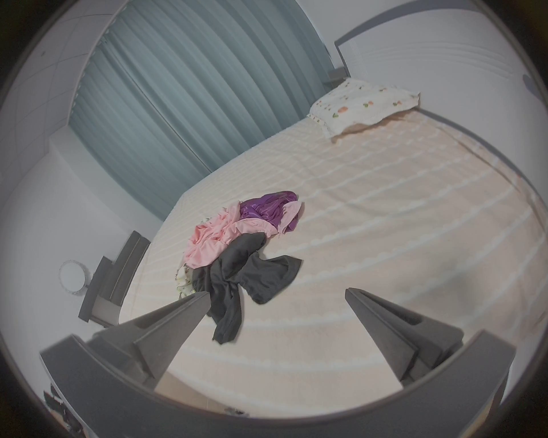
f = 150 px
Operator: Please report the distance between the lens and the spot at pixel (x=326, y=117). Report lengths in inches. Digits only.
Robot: 24.2
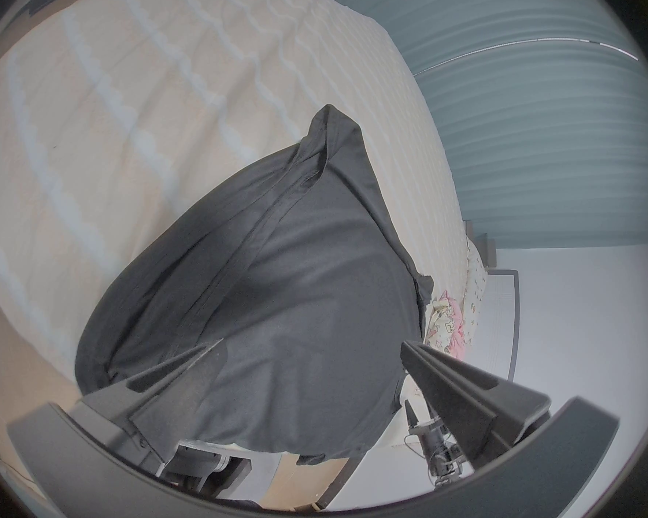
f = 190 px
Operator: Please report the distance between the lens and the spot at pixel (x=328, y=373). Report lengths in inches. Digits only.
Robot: 8.9
